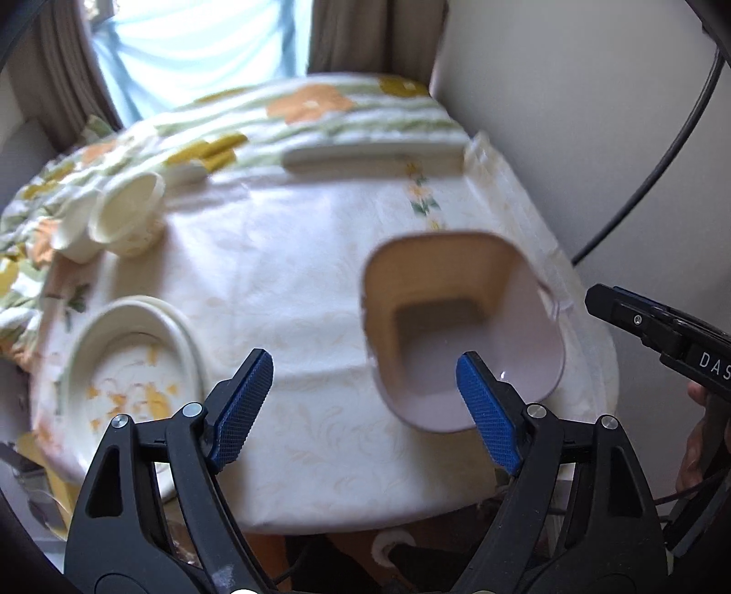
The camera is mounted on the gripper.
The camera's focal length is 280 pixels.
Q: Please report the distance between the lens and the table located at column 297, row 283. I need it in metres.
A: About 0.259 metres from the camera.
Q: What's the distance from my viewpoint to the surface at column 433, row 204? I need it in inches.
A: 12.8 inches or so.
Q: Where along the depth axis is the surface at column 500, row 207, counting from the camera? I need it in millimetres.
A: Depth: 302 millimetres.
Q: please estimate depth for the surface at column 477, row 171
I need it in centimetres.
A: It's 32.8 centimetres away.
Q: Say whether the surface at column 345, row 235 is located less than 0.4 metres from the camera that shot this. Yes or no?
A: yes
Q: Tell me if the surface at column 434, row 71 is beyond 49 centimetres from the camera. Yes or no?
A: yes
